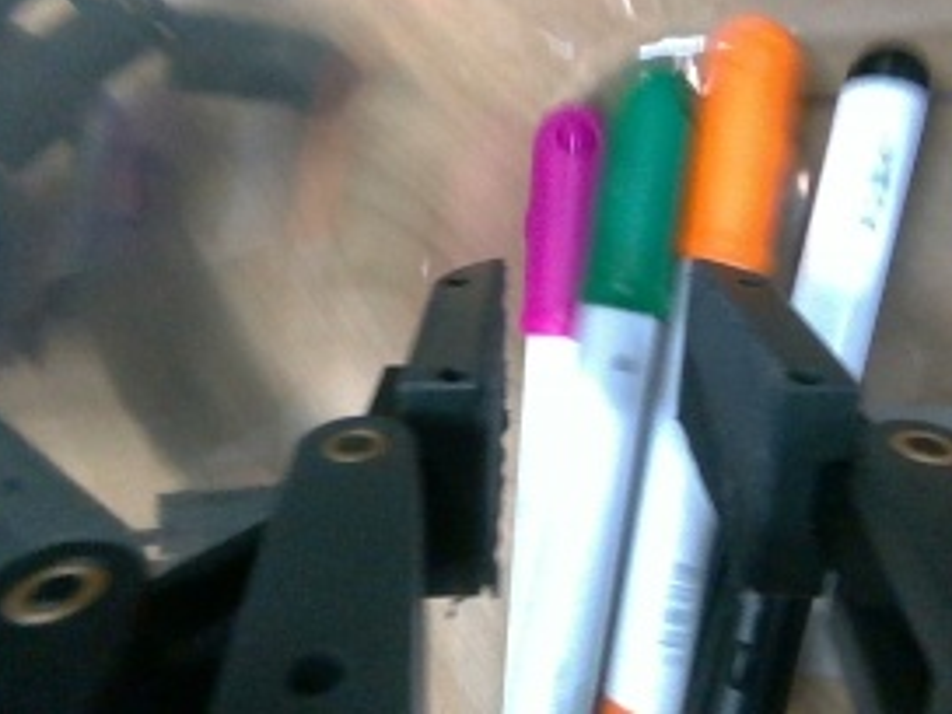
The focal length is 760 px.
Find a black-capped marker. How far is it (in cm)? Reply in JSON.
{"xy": [873, 169], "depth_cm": 13.7}
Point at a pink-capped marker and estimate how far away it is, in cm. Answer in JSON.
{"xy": [565, 208], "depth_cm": 15.0}
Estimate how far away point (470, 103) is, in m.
0.181
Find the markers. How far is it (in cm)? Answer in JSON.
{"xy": [621, 400], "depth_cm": 14.3}
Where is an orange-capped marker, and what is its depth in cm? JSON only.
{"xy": [743, 134], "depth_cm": 14.3}
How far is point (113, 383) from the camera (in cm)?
20.9
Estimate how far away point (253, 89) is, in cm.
18.6
